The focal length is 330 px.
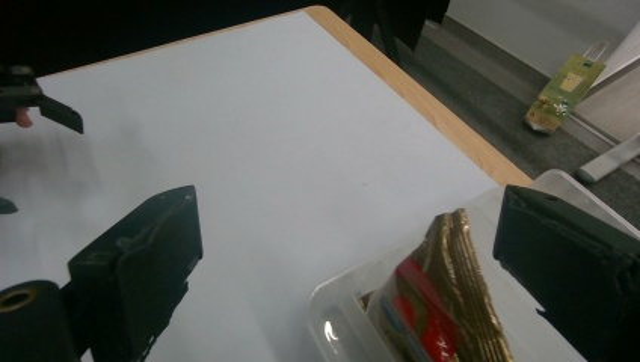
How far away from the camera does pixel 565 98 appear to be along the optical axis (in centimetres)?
121.3

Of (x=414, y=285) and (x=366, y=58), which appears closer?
(x=414, y=285)

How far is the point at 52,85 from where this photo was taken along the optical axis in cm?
43.0

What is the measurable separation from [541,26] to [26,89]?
1.661 metres

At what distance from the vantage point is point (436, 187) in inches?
14.24

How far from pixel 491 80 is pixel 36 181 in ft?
5.388

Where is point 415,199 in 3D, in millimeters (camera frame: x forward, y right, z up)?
(352, 103, -21)

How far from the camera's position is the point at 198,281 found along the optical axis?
0.955 ft

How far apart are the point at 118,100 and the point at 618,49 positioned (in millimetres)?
1554

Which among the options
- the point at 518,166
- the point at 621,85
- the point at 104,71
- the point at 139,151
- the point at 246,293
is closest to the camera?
the point at 246,293

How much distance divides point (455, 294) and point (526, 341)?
0.232m

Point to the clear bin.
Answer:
[332, 317]

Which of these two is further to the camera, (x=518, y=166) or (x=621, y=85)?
(x=621, y=85)

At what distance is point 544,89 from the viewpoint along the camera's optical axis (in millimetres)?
1277

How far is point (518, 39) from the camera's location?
1434 mm

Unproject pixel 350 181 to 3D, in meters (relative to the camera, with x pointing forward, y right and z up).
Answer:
(0.362, 0.035, -0.001)

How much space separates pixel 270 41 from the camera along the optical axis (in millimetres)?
507

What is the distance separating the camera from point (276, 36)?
0.515 meters
